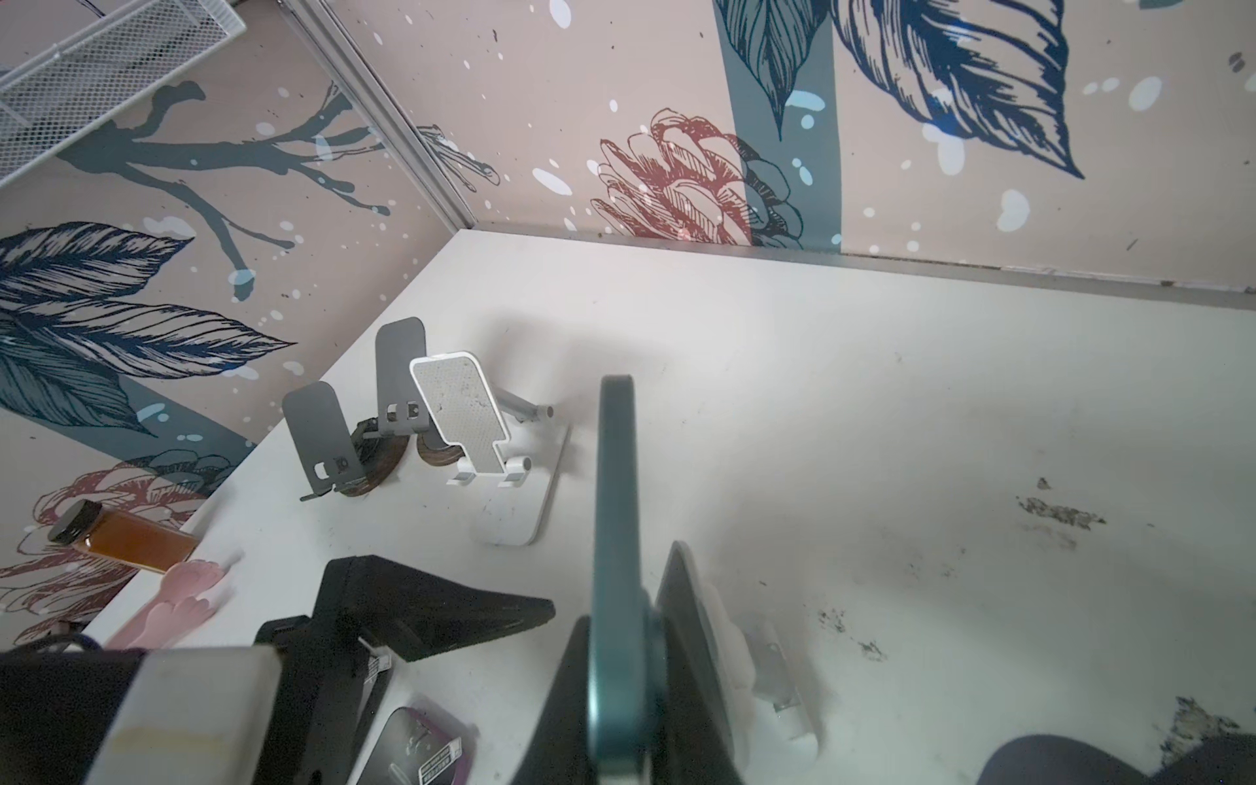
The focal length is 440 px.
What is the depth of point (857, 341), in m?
0.321
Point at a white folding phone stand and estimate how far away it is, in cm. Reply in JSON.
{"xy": [530, 439], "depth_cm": 39.9}
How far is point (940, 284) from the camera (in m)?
0.319
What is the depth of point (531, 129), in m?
0.532
